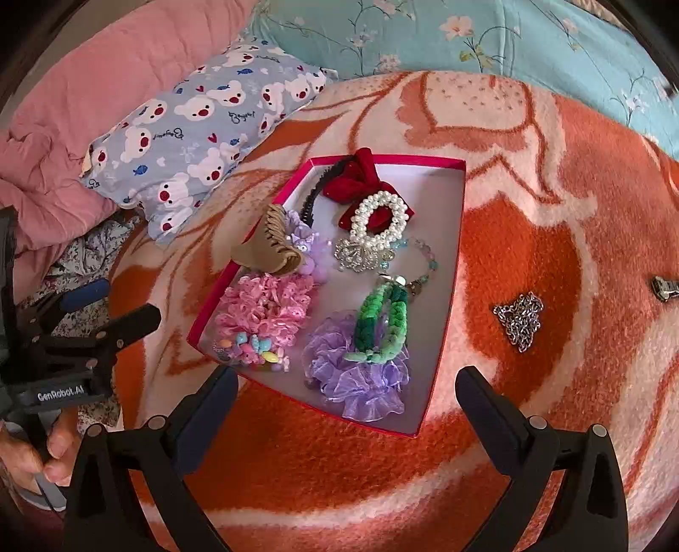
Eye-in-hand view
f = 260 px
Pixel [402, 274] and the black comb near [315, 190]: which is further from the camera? The black comb near [315, 190], it's more distant.
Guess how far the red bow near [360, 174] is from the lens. Looks like 290 mm.
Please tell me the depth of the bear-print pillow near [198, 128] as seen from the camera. About 347 mm from the camera.
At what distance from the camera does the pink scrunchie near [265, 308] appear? 210 mm.
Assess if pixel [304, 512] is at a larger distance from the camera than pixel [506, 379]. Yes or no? No.
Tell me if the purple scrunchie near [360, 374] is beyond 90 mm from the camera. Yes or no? Yes.
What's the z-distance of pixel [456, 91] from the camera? Looks like 337 mm.
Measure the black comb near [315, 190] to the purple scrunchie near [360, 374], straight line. I'd say 231 mm.
